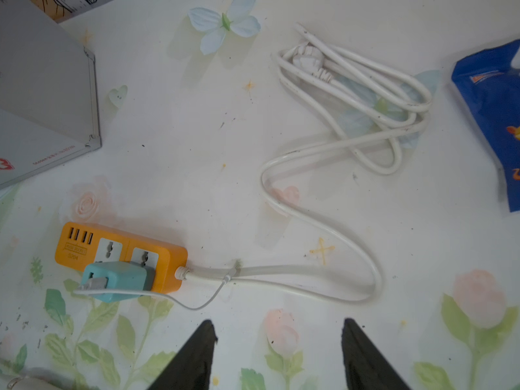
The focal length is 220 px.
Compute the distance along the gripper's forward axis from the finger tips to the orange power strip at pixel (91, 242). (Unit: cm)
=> 15.2
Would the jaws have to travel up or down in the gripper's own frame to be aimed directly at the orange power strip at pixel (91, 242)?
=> down
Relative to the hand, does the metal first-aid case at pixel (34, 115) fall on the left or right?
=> left
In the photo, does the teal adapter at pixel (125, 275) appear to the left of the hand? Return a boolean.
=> true
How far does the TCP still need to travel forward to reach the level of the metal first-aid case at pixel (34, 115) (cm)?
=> 20.0
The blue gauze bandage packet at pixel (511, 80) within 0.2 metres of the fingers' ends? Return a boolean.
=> false
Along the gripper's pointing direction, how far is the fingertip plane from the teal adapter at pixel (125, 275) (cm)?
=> 9.5
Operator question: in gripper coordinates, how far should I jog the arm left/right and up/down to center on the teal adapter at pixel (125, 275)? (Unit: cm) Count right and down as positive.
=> [-14.7, 6.3]
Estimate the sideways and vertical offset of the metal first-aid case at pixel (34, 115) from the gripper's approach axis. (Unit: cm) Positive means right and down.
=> [-27.9, -6.1]
